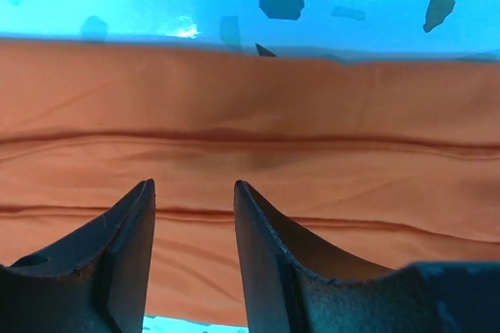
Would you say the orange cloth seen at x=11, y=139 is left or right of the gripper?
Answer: left
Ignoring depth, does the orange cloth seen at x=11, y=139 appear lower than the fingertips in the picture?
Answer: no
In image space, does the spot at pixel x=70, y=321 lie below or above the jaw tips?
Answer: below
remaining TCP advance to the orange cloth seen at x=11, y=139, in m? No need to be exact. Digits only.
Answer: 0.04
